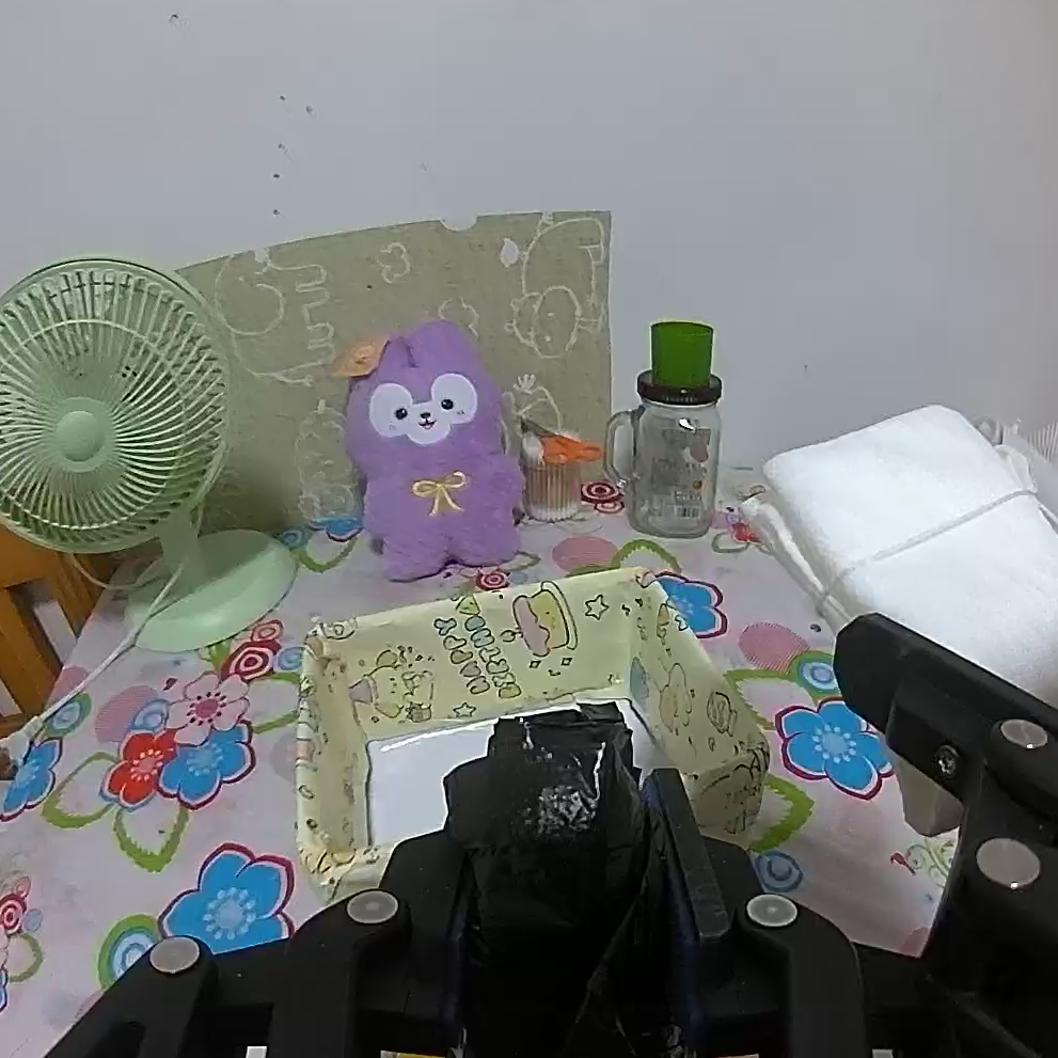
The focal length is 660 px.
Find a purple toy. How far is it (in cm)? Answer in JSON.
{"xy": [429, 456], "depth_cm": 51.3}
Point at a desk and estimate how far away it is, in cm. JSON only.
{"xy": [173, 798], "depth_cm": 36.0}
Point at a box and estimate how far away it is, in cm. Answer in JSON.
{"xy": [525, 637], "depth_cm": 37.1}
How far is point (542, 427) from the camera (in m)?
0.643
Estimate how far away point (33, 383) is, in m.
0.294
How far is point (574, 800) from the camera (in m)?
0.083
